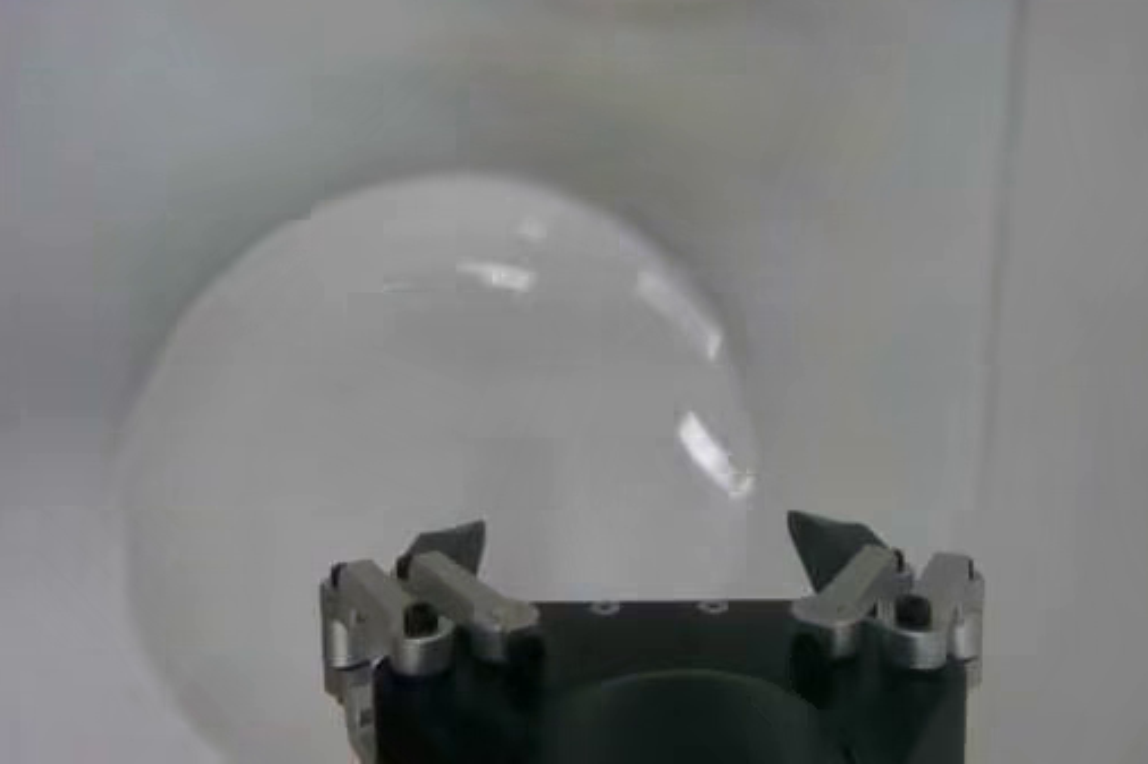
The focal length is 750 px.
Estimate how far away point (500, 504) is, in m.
0.39
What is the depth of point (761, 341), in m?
0.45
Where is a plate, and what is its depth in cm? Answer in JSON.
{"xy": [443, 452], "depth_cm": 38.0}
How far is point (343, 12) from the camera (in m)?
0.36
